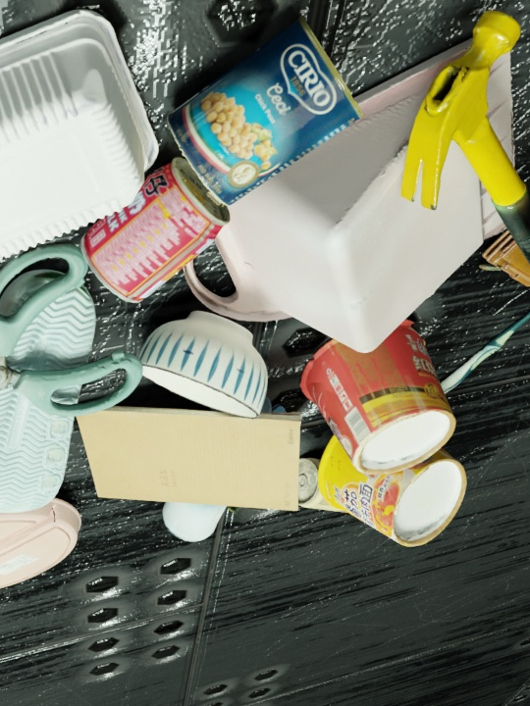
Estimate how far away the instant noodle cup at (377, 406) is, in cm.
90.6
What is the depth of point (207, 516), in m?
0.909
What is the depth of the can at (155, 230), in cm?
65.4
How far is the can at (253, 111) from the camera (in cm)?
59.6
